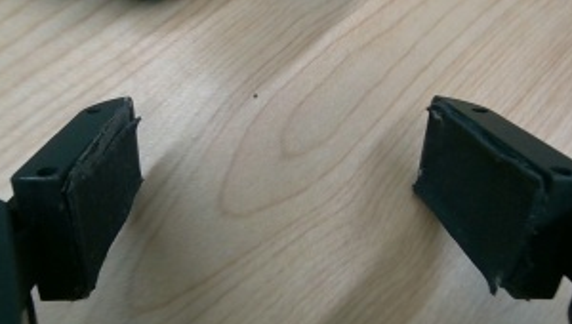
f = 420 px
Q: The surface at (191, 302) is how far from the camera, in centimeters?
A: Approximately 9.3cm.
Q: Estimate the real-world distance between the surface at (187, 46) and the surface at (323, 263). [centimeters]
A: That's roughly 7.1cm.
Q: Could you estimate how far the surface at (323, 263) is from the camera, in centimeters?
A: It's roughly 9.8cm from the lens.
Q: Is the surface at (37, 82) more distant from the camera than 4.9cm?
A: yes
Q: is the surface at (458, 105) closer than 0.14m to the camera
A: yes
